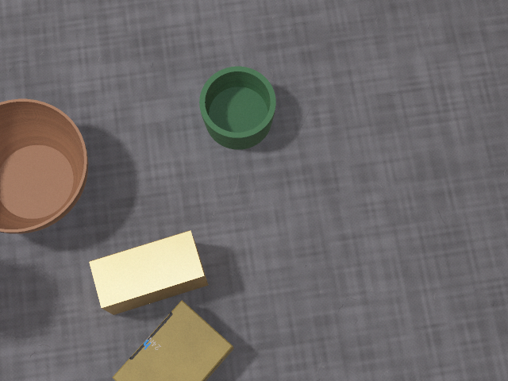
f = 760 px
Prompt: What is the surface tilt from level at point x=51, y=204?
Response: 0 deg

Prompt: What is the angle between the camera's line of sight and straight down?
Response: 15 deg

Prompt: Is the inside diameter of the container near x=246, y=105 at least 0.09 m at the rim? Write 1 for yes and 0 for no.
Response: 0

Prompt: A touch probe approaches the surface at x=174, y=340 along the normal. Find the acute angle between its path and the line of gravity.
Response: 0 deg

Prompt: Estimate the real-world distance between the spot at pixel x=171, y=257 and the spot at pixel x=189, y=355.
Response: 0.07 m

